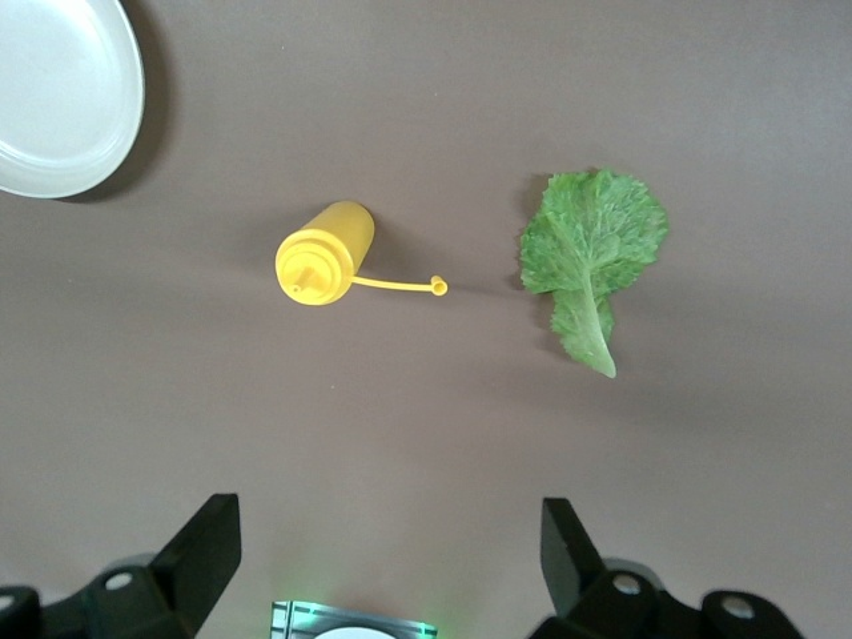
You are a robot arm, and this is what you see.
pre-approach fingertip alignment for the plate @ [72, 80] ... left 269 mm, up 221 mm
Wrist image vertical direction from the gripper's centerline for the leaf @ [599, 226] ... up
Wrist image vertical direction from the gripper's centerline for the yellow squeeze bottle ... up
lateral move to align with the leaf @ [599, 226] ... right 152 mm
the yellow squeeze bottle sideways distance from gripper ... left 53 mm
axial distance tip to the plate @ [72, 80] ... 270 mm
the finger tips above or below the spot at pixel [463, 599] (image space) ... above
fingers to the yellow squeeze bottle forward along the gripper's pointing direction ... 145 mm
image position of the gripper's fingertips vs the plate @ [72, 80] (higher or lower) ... lower
